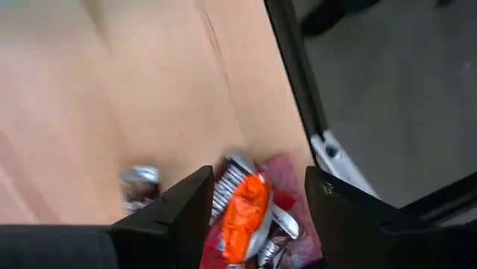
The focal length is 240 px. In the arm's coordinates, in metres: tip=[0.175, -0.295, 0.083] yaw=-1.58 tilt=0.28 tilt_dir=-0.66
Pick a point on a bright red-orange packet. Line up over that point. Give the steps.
Bright red-orange packet: pixel (246, 213)
Spot straight below the gripper: (232, 145)
Gap right in the image ≈ 0.005 m
Gap up in the image ≈ -0.048 m
Image right, in the arm's axes = (cos(yaw), sin(yaw)) = (cos(-1.58), sin(-1.58)) = (-0.009, -1.000)
Image up, in the arm's axes = (-sin(yaw), cos(yaw)) = (1.000, -0.009)
Move = gap right × image right + gap up × image up = 0.005 × (-0.009, -1.000) + (-0.048) × (1.000, -0.009) = (-0.048, -0.005) m
New position = tip + move = (0.175, -0.295) + (-0.048, -0.005) = (0.127, -0.300) m
Length of the move = √((-0.048)² + (-0.005)²) = 0.048 m
Lined up before moving (within 0.02 m)? 0.048 ≥ 0.02, so no
